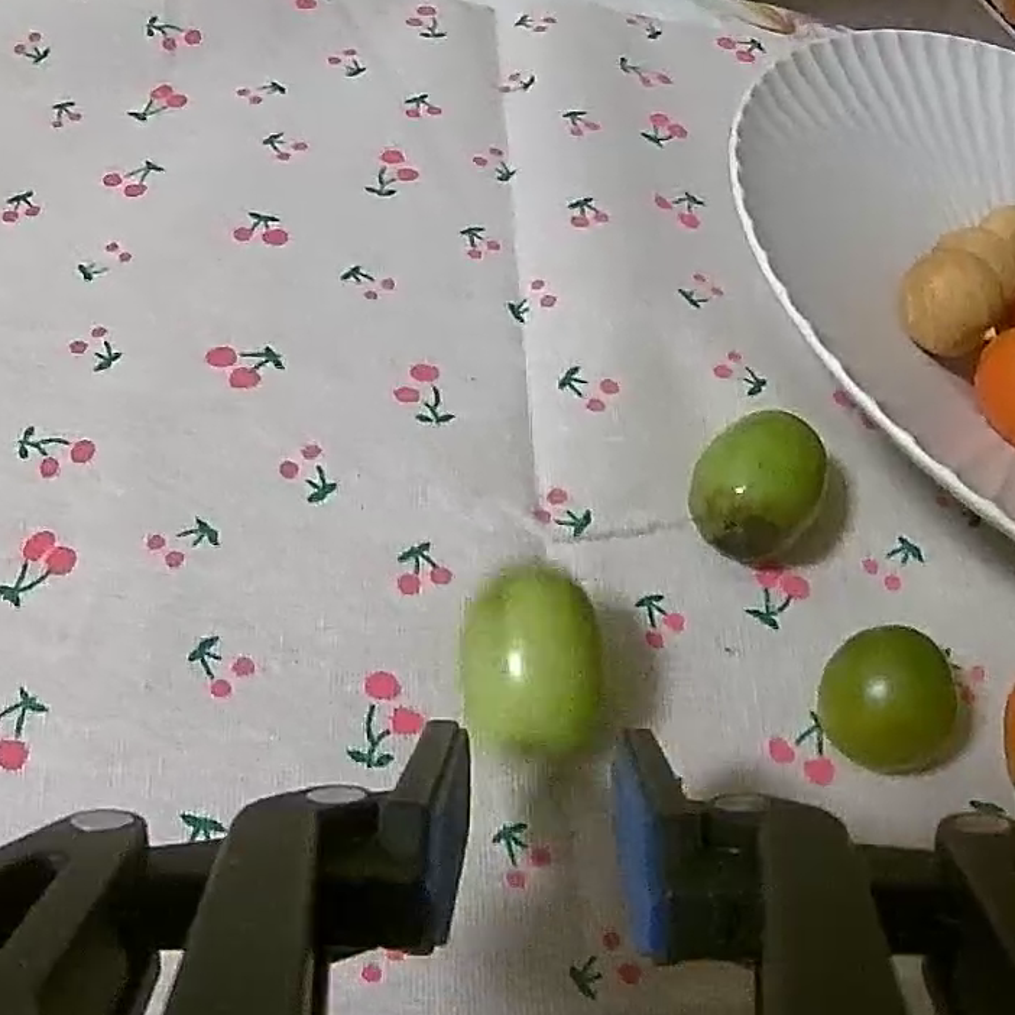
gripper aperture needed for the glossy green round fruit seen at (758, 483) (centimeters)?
3 centimetres
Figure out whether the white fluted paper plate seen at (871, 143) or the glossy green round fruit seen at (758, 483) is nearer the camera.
the glossy green round fruit
